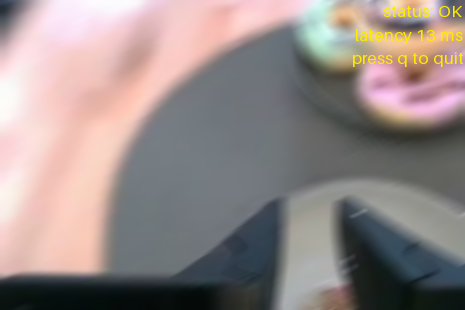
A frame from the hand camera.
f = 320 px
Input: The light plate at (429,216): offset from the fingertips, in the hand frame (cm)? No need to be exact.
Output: Right 10 cm, down 6 cm, forward 10 cm.
